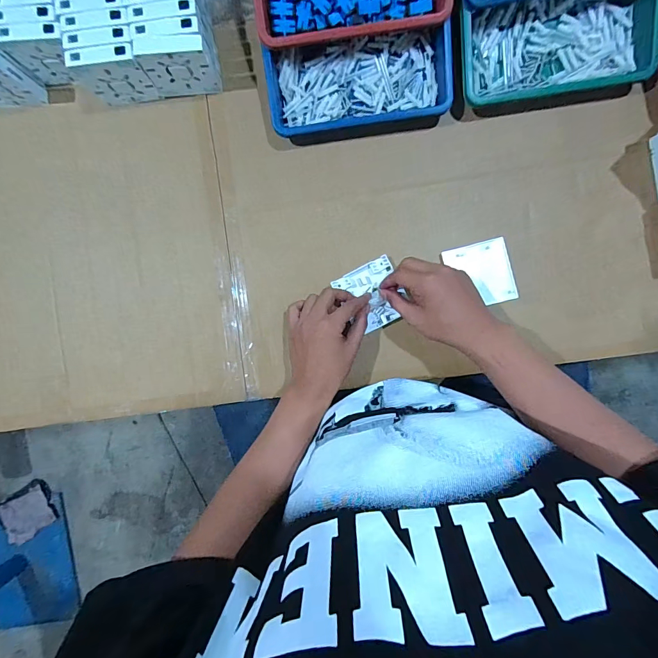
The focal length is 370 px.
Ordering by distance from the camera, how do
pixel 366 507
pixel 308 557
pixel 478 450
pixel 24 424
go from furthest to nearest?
pixel 24 424, pixel 478 450, pixel 366 507, pixel 308 557

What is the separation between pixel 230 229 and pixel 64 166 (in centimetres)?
28.3

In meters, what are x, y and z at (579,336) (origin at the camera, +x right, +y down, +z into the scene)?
(0.341, 0.010, 0.516)

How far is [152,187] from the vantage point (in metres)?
0.56

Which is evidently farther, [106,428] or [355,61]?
[106,428]

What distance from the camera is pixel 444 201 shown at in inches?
21.00

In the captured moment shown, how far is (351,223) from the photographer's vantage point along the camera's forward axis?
0.56 metres

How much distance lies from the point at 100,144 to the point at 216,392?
42.0cm

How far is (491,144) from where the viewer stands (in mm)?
521

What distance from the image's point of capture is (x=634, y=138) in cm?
51.2

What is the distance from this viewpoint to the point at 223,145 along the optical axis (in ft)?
1.77

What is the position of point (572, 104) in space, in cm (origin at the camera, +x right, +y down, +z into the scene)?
(33.3, -30.8, 51.6)

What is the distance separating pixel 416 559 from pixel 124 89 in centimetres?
64.9

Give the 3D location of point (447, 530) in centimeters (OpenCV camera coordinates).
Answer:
(7.8, 13.3, 25.0)

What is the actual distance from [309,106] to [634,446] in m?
0.55

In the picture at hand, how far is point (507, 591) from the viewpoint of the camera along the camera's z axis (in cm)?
20.8

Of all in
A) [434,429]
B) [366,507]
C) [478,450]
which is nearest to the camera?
[366,507]

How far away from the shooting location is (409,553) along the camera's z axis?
0.775 ft

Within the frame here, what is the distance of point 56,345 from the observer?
557 millimetres

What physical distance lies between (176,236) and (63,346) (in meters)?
0.24

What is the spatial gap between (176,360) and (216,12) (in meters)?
0.51

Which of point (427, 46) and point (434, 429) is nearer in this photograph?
point (434, 429)
